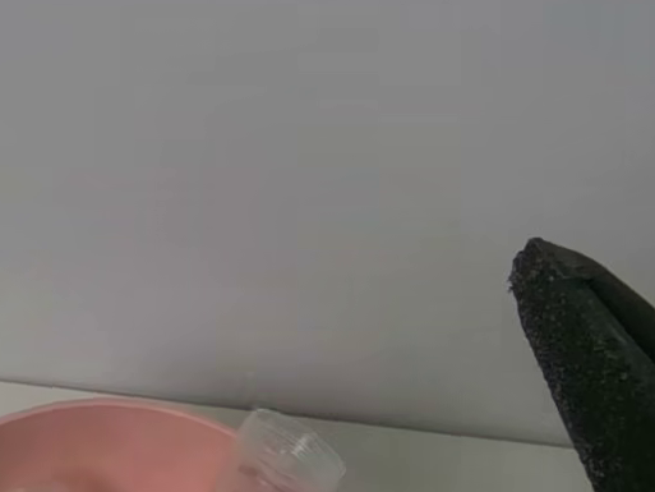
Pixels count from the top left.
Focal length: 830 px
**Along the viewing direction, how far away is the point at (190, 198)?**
Approx. 29.2 cm.

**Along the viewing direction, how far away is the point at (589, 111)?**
Approx. 27.9 cm.

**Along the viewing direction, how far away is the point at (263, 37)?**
Approx. 25.5 cm.

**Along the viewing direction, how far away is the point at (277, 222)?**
Approx. 30.2 cm.

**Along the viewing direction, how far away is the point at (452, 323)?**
Approx. 33.7 cm.

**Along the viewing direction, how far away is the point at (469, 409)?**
Approx. 36.9 cm.

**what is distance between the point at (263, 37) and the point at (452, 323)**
Approx. 14.1 cm.

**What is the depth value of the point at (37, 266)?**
Approx. 30.8 cm.

